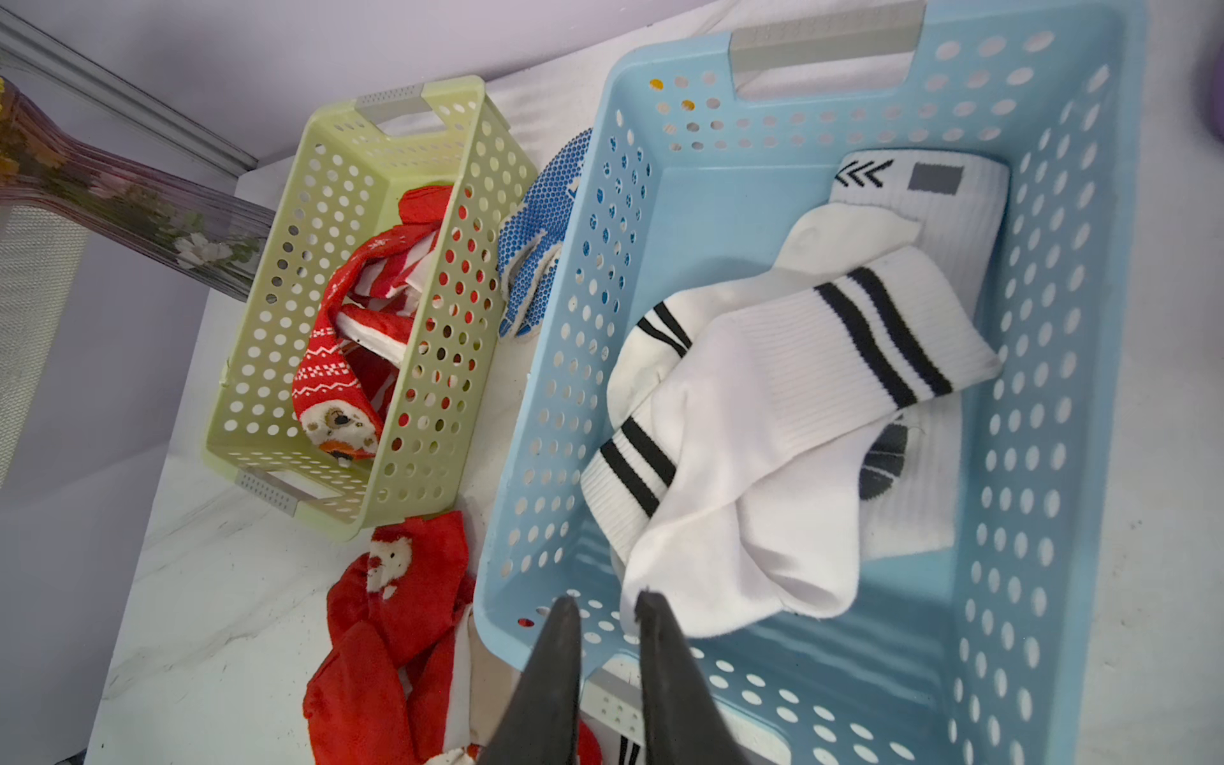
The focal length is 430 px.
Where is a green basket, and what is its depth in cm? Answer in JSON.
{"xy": [354, 168], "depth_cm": 41.2}
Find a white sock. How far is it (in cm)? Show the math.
Position in the image: (805, 364)
Opposite edges: (622, 602), (931, 262)
Span in the image = sqrt((931 - 622)^2 + (602 - 262)^2) = 459 px
Physical span ≈ 21.3 cm
Distance = focal length * physical span / span in the image = 430 * 21.3 / 459 = 20.0 cm
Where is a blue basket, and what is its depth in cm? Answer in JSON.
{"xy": [945, 676], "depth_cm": 18.9}
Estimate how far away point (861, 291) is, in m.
0.209
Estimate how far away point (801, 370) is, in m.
0.198
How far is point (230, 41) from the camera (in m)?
0.444
